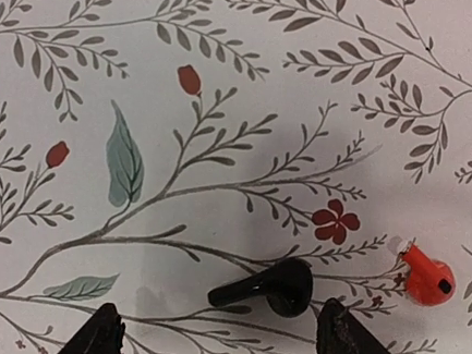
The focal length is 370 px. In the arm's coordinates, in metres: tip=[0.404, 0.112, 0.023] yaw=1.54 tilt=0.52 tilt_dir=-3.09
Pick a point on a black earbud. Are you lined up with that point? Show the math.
Black earbud: at (283, 283)
Going straight down, the gripper lands at: (221, 300)
Gap right in the image ~ 0.019 m
Gap up in the image ~ 0.007 m
Image right, in the arm's axes = (cos(yaw), sin(yaw)) = (cos(1.54), sin(1.54)) = (0.031, 1.000)
Image up, in the arm's axes = (-sin(yaw), cos(yaw)) = (-1.000, 0.031)
Move = gap right * image right + gap up * image up = 0.019 * (0.031, 1.000) + 0.007 * (-1.000, 0.031) = (-0.006, 0.019) m
Goal = tip + move = (0.404, 0.112) + (-0.006, 0.019) = (0.398, 0.131) m
Length of the move = sqrt((-0.006)**2 + 0.019**2) = 0.01992 m
Lined up (within 0.02 m)? 0.01992 < 0.02, so yes
